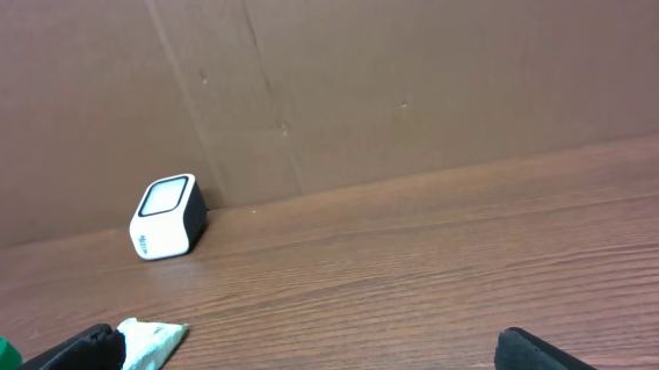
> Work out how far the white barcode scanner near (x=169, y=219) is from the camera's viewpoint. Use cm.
54.9
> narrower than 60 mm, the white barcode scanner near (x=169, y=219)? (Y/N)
N
